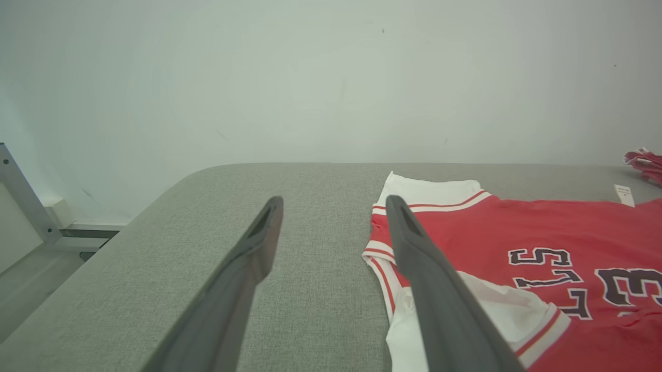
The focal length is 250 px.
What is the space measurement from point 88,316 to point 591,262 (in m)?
0.51

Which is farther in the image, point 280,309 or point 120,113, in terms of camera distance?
point 120,113

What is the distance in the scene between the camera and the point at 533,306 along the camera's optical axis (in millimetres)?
193

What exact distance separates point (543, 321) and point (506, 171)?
35.2 centimetres

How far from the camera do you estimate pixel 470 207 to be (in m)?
0.33

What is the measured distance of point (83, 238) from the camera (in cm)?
76.5

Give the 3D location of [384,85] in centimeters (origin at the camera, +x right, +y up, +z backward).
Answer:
(12.4, 26.2, -58.9)

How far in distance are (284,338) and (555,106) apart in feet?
2.61

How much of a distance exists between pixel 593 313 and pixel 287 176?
416 mm

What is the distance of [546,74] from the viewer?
22.49 inches

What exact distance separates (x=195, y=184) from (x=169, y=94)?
31.1 centimetres

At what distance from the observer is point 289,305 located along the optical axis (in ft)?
0.75

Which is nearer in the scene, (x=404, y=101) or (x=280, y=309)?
(x=280, y=309)

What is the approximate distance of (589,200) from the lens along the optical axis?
0.36 m

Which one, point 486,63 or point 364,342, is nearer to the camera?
point 364,342

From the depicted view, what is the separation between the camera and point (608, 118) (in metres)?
0.61

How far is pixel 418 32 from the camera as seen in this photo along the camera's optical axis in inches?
21.18

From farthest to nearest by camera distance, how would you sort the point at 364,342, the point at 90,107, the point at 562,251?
the point at 90,107, the point at 562,251, the point at 364,342

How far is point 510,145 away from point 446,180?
38.0 centimetres

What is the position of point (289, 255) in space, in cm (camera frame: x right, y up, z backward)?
(-4.6, -6.5, -27.7)

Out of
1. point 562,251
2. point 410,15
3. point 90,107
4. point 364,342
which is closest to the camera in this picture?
point 364,342

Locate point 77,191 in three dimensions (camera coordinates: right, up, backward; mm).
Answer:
(-787, 16, -747)

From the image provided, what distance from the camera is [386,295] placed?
0.23 m
